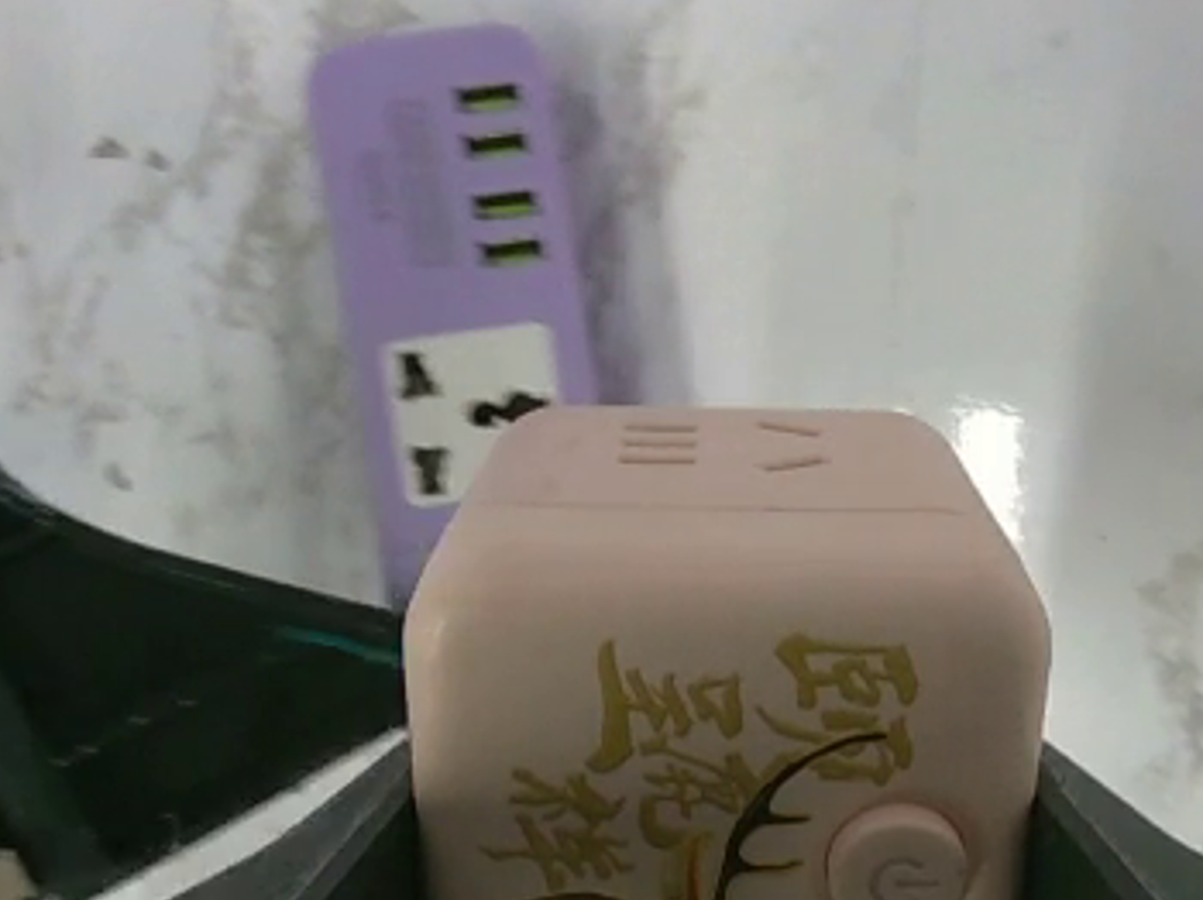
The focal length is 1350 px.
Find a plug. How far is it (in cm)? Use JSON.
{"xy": [723, 733], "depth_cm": 11.5}
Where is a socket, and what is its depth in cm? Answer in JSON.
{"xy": [469, 235], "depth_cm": 27.4}
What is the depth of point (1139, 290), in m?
0.246
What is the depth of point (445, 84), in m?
0.275
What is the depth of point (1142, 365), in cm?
24.8
